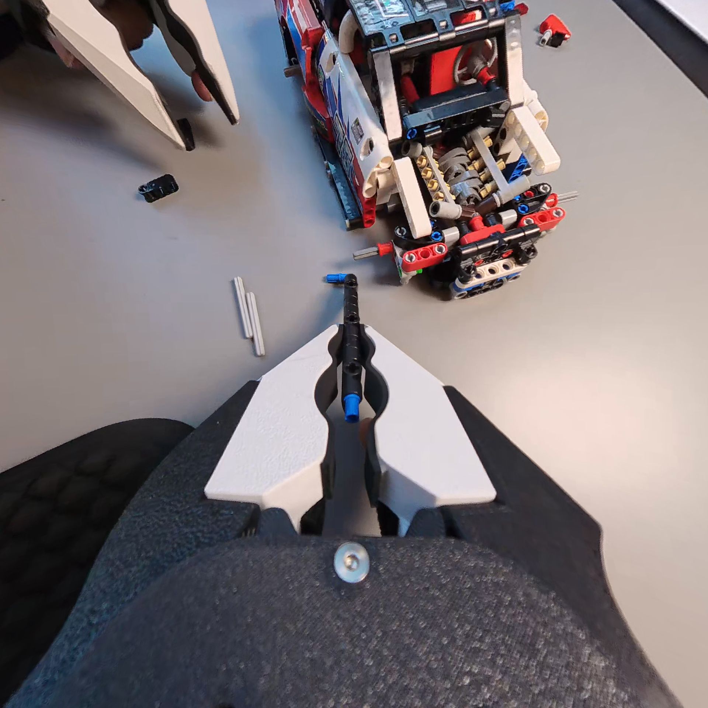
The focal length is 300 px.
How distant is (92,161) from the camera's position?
0.687 ft

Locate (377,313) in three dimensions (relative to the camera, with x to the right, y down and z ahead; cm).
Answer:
(1.4, -2.4, 17.3)

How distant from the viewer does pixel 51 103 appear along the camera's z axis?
0.739 ft

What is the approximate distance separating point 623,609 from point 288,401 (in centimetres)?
17.6

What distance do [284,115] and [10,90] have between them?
0.22 m

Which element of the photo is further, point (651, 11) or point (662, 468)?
point (651, 11)

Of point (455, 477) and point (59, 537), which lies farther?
point (59, 537)

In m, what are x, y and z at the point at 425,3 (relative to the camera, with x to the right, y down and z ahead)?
(0.032, -0.160, 0.135)

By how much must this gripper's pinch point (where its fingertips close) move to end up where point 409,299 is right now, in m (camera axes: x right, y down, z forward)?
(0.032, -0.018, 0.022)

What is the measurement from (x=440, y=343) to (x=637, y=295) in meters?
0.12

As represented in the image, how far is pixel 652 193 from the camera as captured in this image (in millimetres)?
186

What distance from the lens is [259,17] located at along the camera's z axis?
242 millimetres

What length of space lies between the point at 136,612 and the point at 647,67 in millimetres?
382

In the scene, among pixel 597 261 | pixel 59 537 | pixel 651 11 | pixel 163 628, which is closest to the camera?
pixel 163 628

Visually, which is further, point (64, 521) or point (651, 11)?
point (651, 11)

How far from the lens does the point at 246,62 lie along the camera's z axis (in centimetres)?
22.9

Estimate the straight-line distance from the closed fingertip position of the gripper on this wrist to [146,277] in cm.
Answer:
13.7

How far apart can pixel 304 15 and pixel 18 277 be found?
0.769ft

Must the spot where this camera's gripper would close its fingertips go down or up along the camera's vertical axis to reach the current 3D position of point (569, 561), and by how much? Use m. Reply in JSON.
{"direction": "down", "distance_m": 0.052}

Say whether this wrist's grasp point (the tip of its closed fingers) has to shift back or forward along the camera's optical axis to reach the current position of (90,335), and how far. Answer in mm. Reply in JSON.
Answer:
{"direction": "forward", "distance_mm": 23}

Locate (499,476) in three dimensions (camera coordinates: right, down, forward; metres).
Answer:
(0.033, 0.028, 0.068)

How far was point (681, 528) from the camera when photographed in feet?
0.46

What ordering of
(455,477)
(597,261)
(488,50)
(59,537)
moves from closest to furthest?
(455,477) < (59,537) < (488,50) < (597,261)

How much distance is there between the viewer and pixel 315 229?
7.45 inches

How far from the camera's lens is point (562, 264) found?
176 millimetres

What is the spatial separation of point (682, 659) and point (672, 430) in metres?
0.10

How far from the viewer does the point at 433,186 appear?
0.15m
